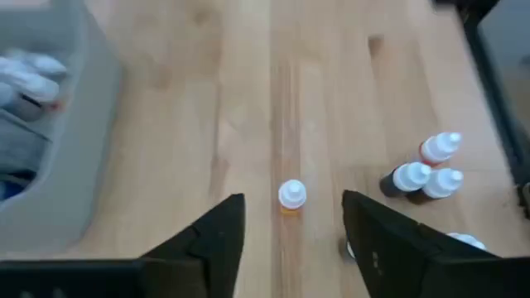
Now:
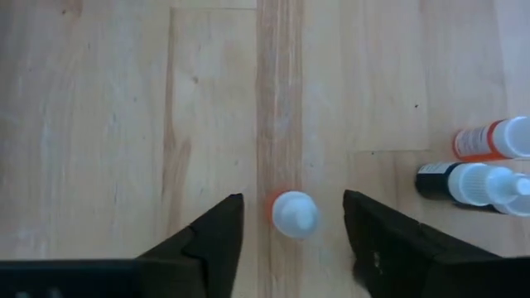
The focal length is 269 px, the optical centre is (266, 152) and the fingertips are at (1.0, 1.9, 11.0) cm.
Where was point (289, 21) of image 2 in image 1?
[290, 88]
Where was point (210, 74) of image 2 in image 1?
[241, 121]
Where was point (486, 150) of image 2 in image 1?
[420, 159]
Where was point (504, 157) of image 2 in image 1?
[431, 163]
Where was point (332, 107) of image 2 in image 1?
[321, 138]
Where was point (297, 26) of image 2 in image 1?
[296, 90]
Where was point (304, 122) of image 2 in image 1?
[302, 148]
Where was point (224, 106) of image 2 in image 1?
[250, 140]
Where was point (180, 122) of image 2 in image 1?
[222, 151]
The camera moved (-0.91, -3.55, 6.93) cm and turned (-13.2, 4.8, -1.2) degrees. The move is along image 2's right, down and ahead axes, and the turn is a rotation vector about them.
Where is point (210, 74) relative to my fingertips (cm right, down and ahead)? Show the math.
In image 1: (241, 121)
Lens distortion: small
Without the rotation = (241, 121) rotated by (13.2, -4.8, 1.2) degrees = (217, 54)
Parallax in y = 54 - 74 = -20 px
Pixels from centre = 54 - 152 = -98 px
Depth = (focal length * move down - pixels from centre * move ahead) / parallax = (269 * (-3.55) - (-98) * 6.93) / (-20) = (-954.95 - (-679.14)) / (-20) = -275.81 / (-20) = 13.8 cm
Right of the camera = (x - centre x) * depth / focal length = (210 - 266) * 13.8 / 269 = -2.9 cm
Down from the camera = (y - centre y) * depth / focal length = (74 - 152) * 13.8 / 269 = -4.0 cm
Offset = (right, down, depth) - fingertips = (-2.9, -4.0, 13.8) - (1.0, 1.9, 11.0) = (-3.9, -5.9, 2.8) cm
Would closing now pinch that exact spot? no
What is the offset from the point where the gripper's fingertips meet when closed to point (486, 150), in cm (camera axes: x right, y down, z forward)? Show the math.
In image 1: (420, 159)
Lens distortion: small
Without the rotation = (420, 159) rotated by (13.2, -4.8, 1.2) degrees = (394, 100)
Parallax in x = 394 - 486 = -92 px
Pixels from centre = 394 - 266 = 128 px
Depth = (focal length * move right - pixels from centre * move ahead) / parallax = (269 * (-0.91) - 128 * 6.93) / (-92) = (-244.79 - 887.04) / (-92) = -1131.83 / (-92) = 12.3 cm
Right of the camera = (x - centre x) * depth / focal length = (486 - 266) * 12.3 / 269 = 10.1 cm
Down from the camera = (y - centre y) * depth / focal length = (150 - 152) * 12.3 / 269 = -0.1 cm
Offset = (right, down, depth) - fingertips = (10.1, -0.1, 12.3) - (1.0, 1.9, 11.0) = (9.1, -2.0, 1.3) cm
Would closing now pinch that exact spot? no
